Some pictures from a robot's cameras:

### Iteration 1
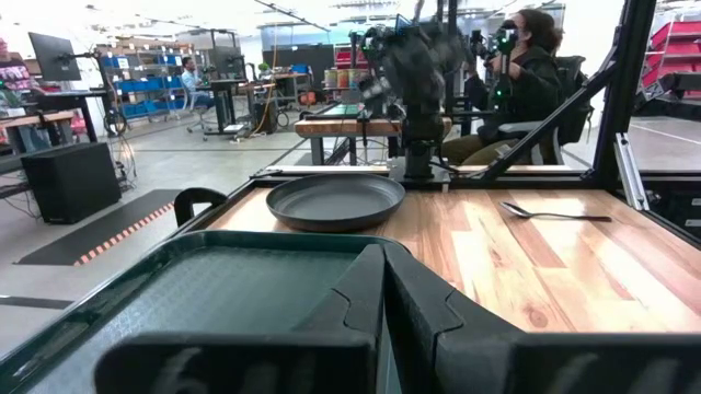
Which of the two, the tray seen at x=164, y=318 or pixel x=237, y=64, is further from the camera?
Pixel x=237, y=64
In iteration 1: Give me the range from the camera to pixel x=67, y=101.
Approx. 3.57 meters

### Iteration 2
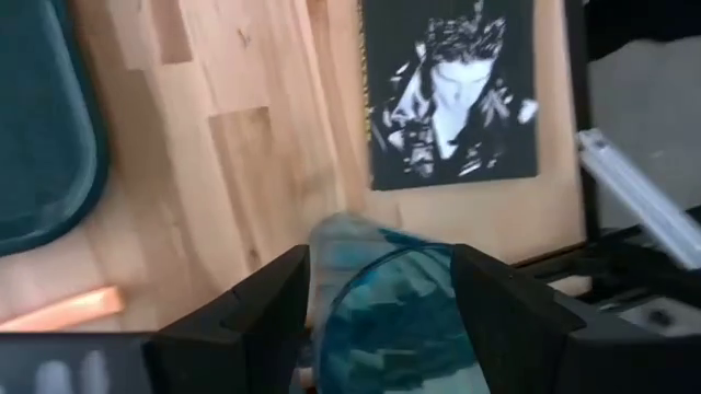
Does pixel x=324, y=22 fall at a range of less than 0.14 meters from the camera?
Nope
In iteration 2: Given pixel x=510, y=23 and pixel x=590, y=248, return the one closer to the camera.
Pixel x=510, y=23
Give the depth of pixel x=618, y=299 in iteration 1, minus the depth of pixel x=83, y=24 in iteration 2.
0.15 meters

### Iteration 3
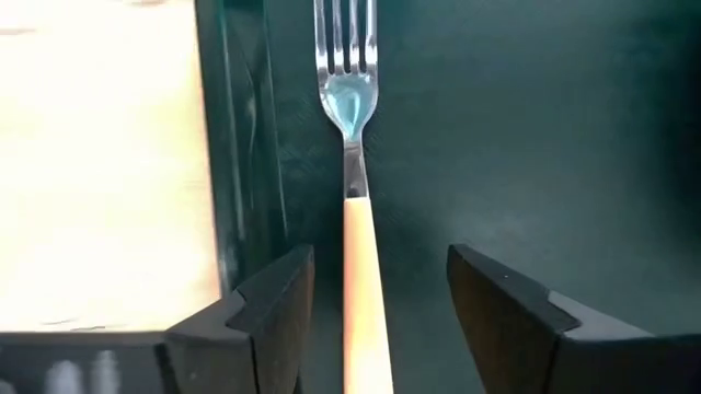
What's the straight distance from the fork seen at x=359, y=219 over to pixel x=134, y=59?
Approx. 0.11 meters
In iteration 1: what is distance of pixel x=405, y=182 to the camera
Approx. 0.75 meters
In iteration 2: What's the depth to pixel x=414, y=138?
Approx. 0.28 meters

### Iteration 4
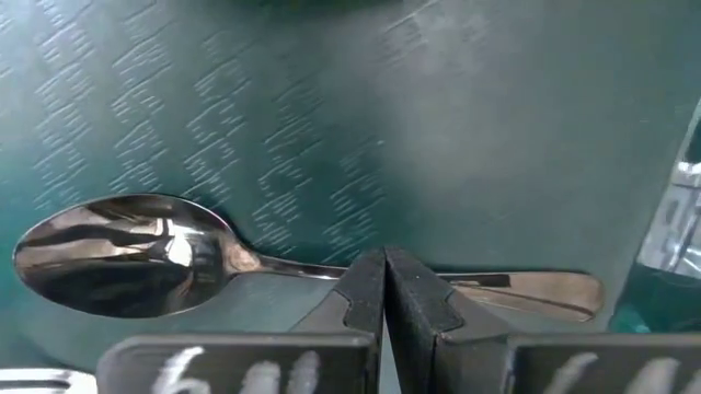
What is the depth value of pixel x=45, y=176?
Approx. 0.11 meters
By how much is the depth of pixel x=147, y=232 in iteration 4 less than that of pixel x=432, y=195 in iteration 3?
0.04 meters
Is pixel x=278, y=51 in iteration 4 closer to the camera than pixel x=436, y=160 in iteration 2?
Yep
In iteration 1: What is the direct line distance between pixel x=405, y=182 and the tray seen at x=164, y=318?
Approx. 0.51 meters
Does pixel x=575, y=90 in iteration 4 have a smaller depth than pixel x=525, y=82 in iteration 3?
Yep
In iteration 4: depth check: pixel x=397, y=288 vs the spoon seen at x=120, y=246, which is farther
The spoon seen at x=120, y=246
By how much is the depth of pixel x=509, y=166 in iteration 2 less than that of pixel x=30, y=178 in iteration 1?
2.64 meters
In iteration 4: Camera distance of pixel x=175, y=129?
Approx. 0.10 meters
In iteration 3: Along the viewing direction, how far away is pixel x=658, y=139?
Approx. 0.16 meters
